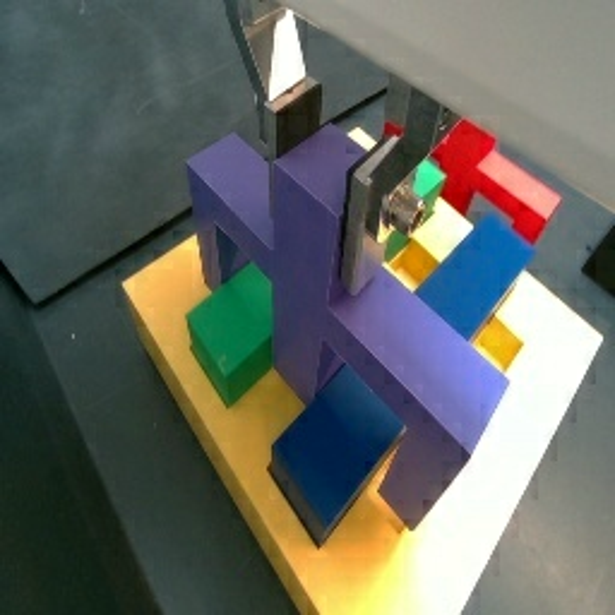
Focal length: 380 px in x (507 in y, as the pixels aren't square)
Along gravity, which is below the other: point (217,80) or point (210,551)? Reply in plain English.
It's point (210,551).

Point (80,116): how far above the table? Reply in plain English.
It's 7.1 cm up.

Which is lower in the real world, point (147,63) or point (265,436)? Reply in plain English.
It's point (265,436).

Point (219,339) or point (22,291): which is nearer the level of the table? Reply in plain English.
It's point (22,291).

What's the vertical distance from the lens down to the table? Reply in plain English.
It's 24.6 cm up.

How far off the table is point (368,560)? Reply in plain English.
Its height is 5.3 cm.

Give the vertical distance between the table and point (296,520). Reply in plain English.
Its height is 5.3 cm.

